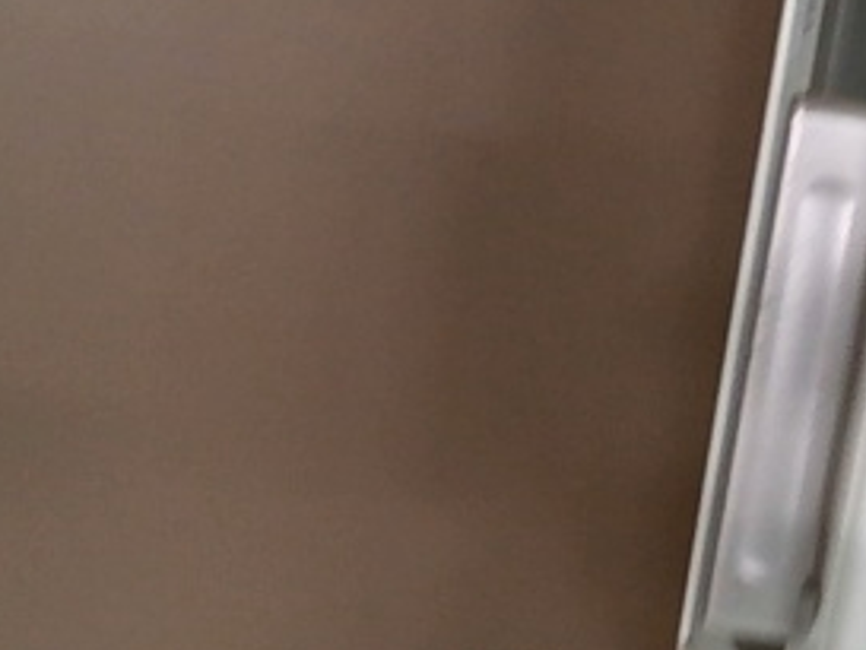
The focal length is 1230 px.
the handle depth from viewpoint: 289 millimeters.
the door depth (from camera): 336 millimeters.
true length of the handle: 132 millimeters.
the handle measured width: 25 millimeters.
